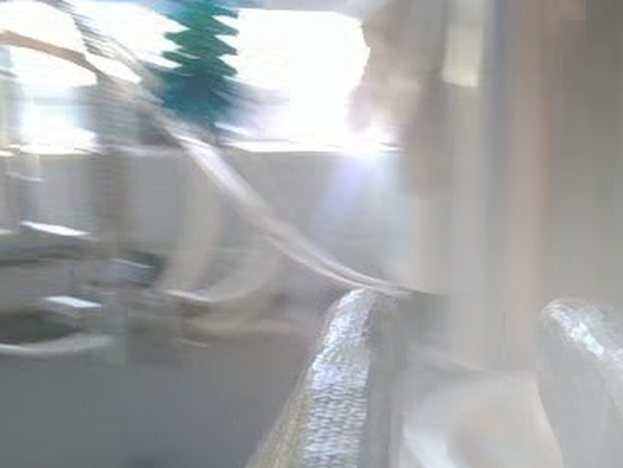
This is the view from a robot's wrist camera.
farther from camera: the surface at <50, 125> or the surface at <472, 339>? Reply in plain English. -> I'd go with the surface at <50, 125>.
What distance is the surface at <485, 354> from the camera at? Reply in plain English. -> It's about 365 mm away.
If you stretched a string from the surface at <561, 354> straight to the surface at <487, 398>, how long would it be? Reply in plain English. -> The distance is about 180 mm.
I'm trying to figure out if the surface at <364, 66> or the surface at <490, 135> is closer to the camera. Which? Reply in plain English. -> The surface at <490, 135>, I think.
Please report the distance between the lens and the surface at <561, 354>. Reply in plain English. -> Approximately 85 mm.
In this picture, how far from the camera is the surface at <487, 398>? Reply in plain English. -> Close to 255 mm.
